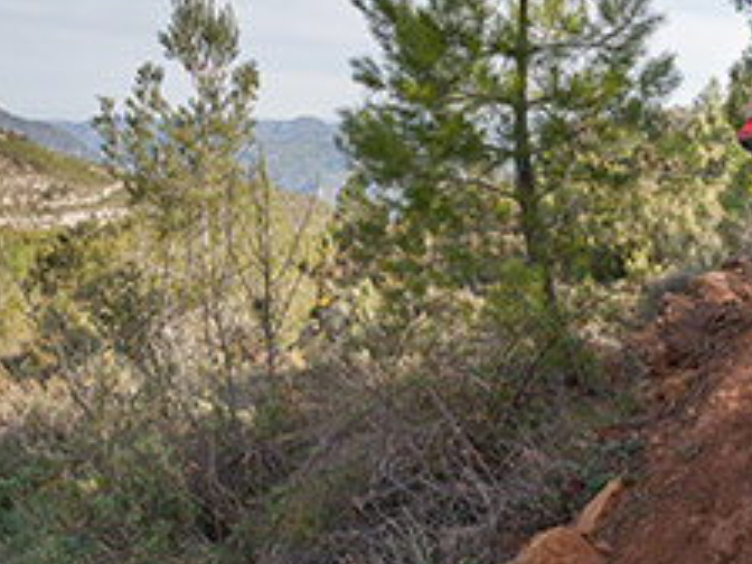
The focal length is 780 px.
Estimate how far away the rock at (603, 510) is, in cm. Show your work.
Opposite edges: (623, 477), (579, 533)
Real span ~ 33.1 cm
Span in the image = sqrt((623 - 579)**2 + (533 - 477)**2) = 71 px
Depth = focal length * real span / span in the image = 780 * 33.1 / 71 = 363.6 cm
